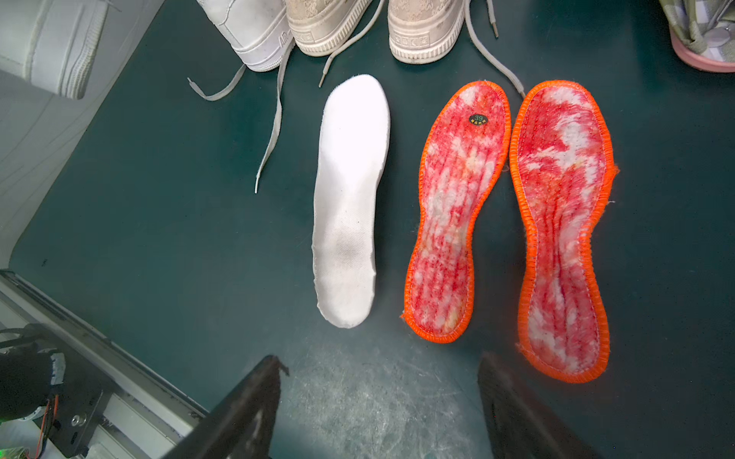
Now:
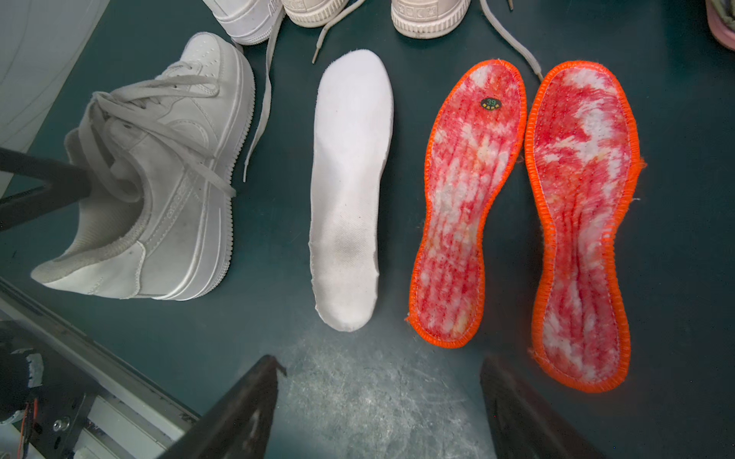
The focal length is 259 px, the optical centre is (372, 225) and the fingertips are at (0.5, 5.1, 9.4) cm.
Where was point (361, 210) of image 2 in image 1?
[359, 216]
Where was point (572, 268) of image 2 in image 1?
[554, 266]
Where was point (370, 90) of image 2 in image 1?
[370, 110]
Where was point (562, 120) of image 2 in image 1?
[543, 133]
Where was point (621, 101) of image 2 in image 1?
[596, 115]
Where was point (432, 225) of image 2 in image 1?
[425, 228]
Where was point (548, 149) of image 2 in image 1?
[530, 159]
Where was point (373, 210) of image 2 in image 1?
[370, 216]
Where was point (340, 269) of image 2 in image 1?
[340, 270]
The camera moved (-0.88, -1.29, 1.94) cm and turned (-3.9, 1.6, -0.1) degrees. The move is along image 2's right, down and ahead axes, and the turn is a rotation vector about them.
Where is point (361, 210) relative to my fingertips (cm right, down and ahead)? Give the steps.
Match in image 1: (359, 216)
Lens distortion: small
Corrected for the turn = (359, 216) rotated by (3.9, -1.6, 0.1) degrees = (352, 198)
Disparity in y = 198 − 210 = -12 px
Pixels from centre = 198 − 225 = -27 px
Depth = (focal length × move down − pixels from centre × move ahead) / disparity = (259 × (-1.29) − (-27) × 1.94) / (-12) = (-334.11 − (-52.38)) / (-12) = -281.73 / (-12) = 23.5 cm
Right of the camera = (x − centre x) × depth / focal length = (361 − 372) × 23.5 / 259 = -1.0 cm
Down from the camera = (y − centre y) × depth / focal length = (210 − 225) × 23.5 / 259 = -1.4 cm
Offset = (right, down, depth) − fingertips = (-1.0, -1.4, 23.5) − (0.5, 5.1, 9.4) = (-1.5, -6.5, 14.1) cm
Between the fingers? no
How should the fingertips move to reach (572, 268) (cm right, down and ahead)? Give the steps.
Match in image 1: (554, 266)
Lens distortion: small
Corrected for the turn = (554, 266) rotated by (3.9, -1.6, 0.1) degrees = (542, 248)
Disparity in x = 542 − 572 = -30 px
Pixels from centre = 542 − 372 = 170 px
Depth = (focal length × move right − pixels from centre × move ahead) / disparity = (259 × (-0.88) − 170 × 1.94) / (-30) = (-227.92 − 329.8) / (-30) = -557.72 / (-30) = 18.6 cm
Right of the camera ≈ 14.4 cm
Down from the camera ≈ 2.9 cm
Offset = (right, down, depth) − fingertips = (14.4, 2.9, 18.6) − (0.5, 5.1, 9.4) = (13.9, -2.2, 9.2) cm
Between the fingers? no
